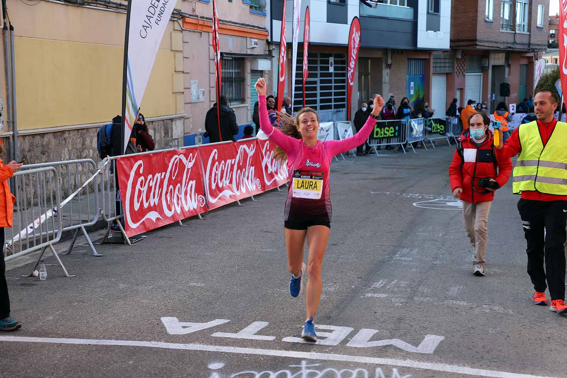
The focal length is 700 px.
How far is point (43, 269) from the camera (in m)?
7.41
